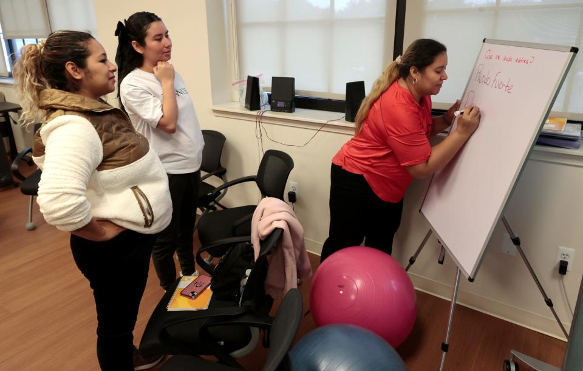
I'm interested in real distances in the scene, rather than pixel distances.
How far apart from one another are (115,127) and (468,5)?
183 cm

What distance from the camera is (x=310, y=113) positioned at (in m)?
2.68

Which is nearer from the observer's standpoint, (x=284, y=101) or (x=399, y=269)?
(x=399, y=269)

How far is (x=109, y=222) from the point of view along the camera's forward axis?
48.9 inches

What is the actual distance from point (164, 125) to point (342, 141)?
1.09m

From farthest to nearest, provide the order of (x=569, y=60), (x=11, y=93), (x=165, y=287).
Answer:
(x=11, y=93) > (x=165, y=287) > (x=569, y=60)

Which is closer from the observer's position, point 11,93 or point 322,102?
point 322,102

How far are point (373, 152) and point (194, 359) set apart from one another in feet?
3.84

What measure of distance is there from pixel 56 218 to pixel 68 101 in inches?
13.3

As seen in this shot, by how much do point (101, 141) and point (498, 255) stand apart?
6.45 feet

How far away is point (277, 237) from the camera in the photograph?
4.80 ft

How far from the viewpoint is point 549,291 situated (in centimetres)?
199

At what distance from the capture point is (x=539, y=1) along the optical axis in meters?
1.86

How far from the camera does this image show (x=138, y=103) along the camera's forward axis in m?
1.80

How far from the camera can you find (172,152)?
1955 millimetres

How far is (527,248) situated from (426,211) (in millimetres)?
551

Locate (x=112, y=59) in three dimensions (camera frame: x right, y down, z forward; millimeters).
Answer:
(-1578, -1105, 3473)

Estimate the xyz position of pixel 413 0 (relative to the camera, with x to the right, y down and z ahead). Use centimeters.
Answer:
(67, -102, 218)

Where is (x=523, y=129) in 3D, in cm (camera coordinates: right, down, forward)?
(79, -19, 134)

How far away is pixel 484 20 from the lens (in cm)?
201

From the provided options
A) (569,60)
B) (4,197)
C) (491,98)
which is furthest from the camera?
(4,197)

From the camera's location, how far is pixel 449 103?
2.24 meters

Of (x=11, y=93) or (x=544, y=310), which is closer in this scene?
(x=544, y=310)
